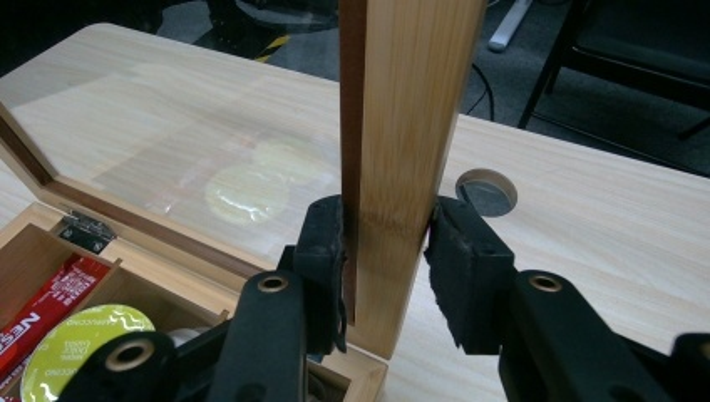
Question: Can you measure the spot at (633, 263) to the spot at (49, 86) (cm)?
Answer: 59.1 cm

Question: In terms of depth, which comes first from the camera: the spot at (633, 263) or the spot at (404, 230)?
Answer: the spot at (404, 230)

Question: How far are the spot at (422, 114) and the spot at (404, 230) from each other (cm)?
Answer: 2.8 cm

